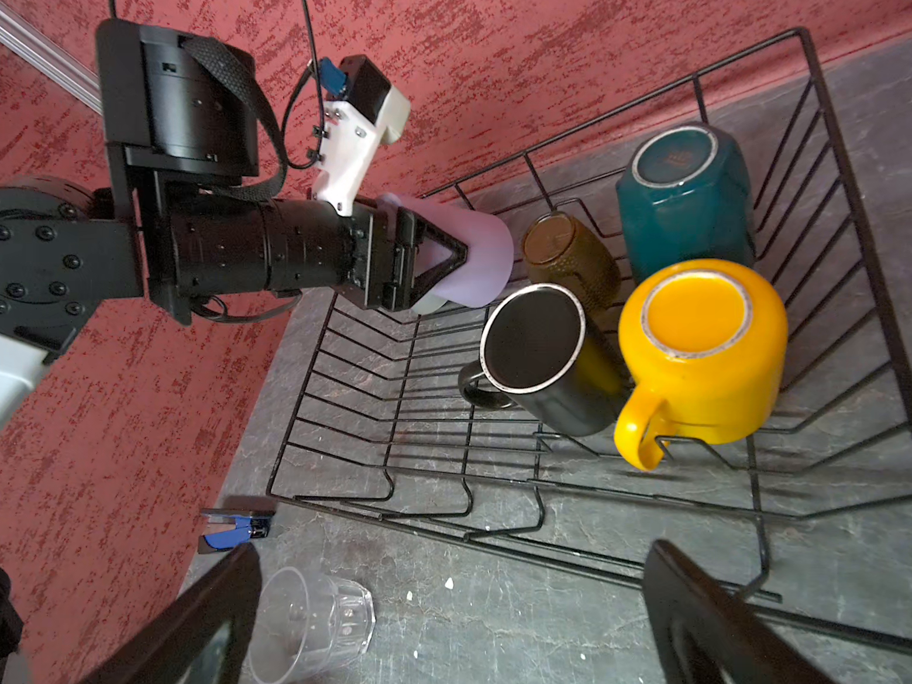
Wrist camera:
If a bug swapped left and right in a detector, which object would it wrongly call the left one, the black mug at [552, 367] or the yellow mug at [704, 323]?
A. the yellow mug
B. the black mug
A.

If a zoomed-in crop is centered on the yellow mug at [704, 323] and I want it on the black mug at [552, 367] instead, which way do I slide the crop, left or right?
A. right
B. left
B.

